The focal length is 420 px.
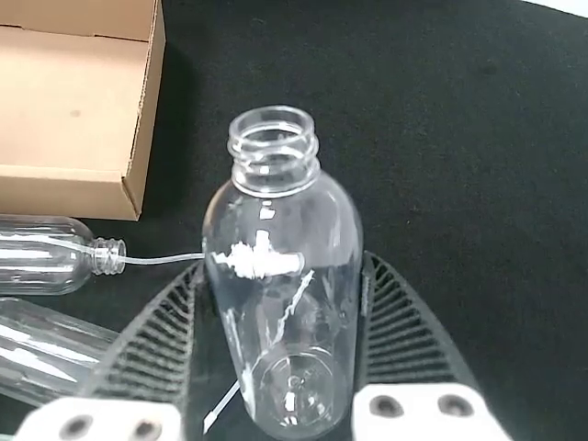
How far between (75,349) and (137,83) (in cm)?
19.3

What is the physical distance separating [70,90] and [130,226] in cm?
11.9

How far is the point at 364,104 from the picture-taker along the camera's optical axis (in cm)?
32.5

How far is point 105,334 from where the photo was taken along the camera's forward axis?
225 mm

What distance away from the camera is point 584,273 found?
0.933ft

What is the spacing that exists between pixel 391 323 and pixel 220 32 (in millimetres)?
305

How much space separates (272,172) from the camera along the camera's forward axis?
110 millimetres

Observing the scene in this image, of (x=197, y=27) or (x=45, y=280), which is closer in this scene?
(x=45, y=280)

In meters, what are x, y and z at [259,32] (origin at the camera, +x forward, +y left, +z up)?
(0.345, 0.024, 0.151)

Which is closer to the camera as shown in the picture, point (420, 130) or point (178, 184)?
point (178, 184)

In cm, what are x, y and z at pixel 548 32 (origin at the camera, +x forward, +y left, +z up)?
(38.8, -24.1, 17.1)

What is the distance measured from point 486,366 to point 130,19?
1.103 ft

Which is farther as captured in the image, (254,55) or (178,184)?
(254,55)

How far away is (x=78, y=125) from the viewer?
28.8 centimetres

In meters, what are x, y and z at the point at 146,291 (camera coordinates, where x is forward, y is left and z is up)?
(0.244, 0.083, -0.044)

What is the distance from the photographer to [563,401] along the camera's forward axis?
0.810 ft

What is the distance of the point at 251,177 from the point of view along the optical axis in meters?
0.112

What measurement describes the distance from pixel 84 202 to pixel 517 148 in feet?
1.012

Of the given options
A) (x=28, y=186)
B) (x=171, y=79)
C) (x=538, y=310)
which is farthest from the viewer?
(x=171, y=79)

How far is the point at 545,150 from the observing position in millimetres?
326

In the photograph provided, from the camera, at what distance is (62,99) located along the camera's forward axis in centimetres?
29.5

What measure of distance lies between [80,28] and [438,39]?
292 millimetres

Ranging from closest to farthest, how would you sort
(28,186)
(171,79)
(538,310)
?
(28,186) → (538,310) → (171,79)
